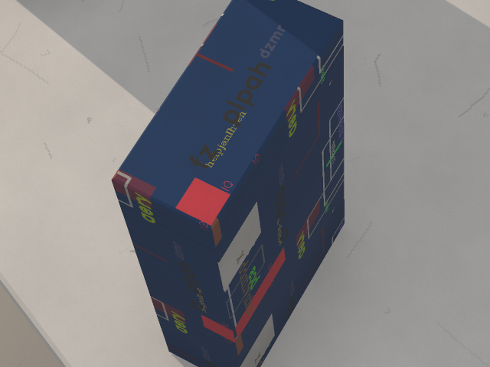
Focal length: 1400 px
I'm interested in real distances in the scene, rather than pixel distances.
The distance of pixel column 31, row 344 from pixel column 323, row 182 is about 1.09 m.
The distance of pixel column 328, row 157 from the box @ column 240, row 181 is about 0.10 m.
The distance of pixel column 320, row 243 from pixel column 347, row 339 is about 0.04 m.
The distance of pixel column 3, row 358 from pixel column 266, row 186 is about 1.16 m.
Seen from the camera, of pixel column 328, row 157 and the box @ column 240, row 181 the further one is pixel column 328, row 157.
